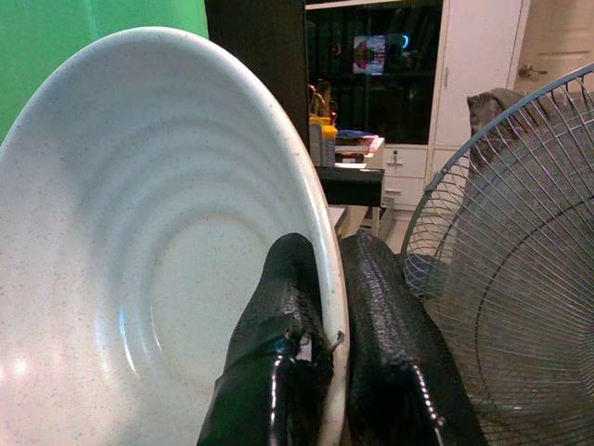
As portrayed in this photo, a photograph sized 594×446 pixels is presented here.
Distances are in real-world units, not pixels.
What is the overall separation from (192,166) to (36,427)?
0.347ft

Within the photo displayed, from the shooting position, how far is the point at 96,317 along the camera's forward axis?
148 millimetres

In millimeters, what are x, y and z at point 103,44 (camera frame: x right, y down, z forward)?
(-54, -49, 104)

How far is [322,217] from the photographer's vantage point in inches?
2.62

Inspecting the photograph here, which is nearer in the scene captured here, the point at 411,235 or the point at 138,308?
the point at 138,308

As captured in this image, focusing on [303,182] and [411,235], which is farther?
[411,235]

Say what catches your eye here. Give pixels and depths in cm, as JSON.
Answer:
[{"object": "bowl", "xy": [139, 250], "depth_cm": 14.7}]

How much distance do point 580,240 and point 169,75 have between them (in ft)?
1.00

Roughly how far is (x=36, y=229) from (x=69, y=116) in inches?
1.86

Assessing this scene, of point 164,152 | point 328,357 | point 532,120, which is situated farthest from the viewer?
point 532,120

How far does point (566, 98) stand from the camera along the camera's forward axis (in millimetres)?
270

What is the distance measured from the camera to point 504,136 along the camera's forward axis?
0.30 m

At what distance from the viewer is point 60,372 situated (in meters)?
0.14

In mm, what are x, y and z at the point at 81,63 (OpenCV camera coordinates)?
(-65, -47, 113)

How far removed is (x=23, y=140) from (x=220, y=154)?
0.07m

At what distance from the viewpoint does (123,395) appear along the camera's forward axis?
13.9 cm

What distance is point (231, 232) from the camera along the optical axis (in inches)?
5.06

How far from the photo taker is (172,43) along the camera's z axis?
91 mm
